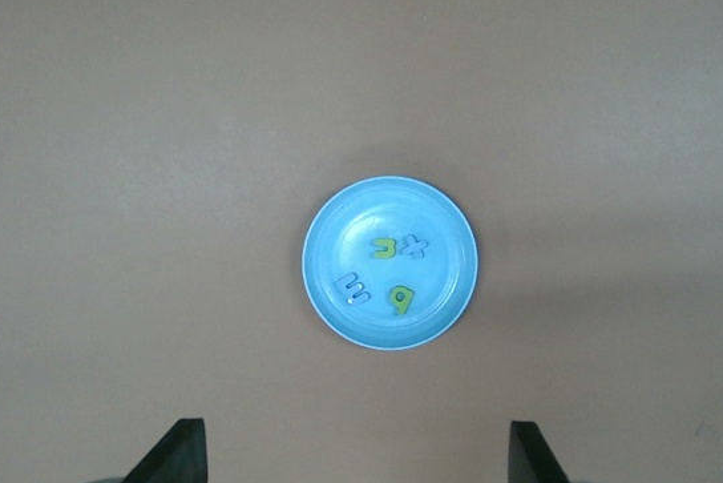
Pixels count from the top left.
the blue plate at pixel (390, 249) sideways distance from gripper: right: 1.0 centimetres
the blue plate ahead of fingertips along the gripper's pointing direction: 44.5 centimetres
the blue plate vertical alignment error from the gripper's centerline, hand camera: up: 3.1 centimetres
